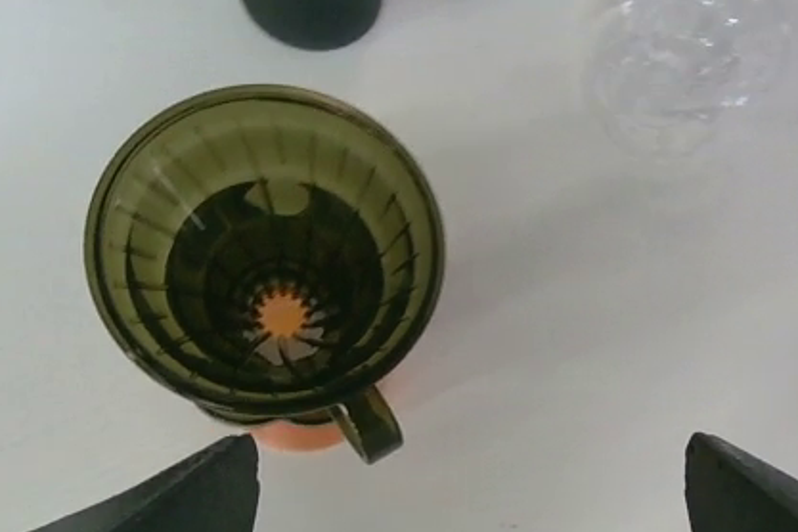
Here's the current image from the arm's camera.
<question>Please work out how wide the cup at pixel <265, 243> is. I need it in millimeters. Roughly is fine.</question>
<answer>About 104 millimeters.</answer>
